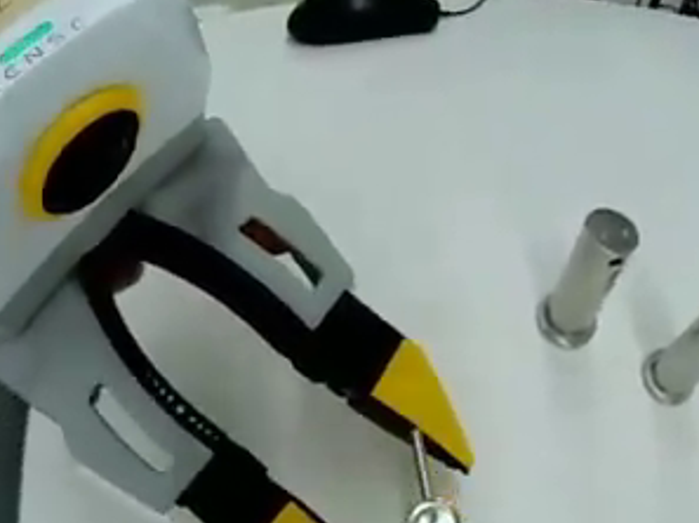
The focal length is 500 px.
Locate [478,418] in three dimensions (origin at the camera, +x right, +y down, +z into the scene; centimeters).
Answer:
(5.0, 6.0, 18.1)

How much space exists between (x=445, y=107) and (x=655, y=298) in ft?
0.536

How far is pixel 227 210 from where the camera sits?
0.132 m

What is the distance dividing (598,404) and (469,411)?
0.178ft

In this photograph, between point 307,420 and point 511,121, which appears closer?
point 307,420

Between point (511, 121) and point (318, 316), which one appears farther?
point (511, 121)

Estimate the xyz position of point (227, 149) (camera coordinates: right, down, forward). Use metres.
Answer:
(-0.034, -0.031, 0.133)

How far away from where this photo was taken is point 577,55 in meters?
0.320

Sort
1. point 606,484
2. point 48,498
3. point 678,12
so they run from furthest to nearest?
point 678,12
point 48,498
point 606,484

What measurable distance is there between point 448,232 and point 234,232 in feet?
0.421

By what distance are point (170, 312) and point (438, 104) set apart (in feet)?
0.628

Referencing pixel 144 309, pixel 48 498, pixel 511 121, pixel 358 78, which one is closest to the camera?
pixel 48 498

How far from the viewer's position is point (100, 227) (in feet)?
0.355

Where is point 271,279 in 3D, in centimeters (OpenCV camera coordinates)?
(-2.1, 0.4, 13.3)

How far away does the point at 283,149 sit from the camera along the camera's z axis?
28.1 cm

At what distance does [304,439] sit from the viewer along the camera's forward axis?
0.185 metres

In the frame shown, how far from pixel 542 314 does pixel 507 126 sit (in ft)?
0.421

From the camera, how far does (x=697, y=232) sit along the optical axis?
0.725ft

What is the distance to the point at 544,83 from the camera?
299 mm

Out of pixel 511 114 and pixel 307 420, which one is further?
pixel 511 114

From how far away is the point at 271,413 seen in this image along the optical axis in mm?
193

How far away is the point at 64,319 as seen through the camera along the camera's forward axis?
0.355 ft

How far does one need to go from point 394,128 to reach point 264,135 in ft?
0.249
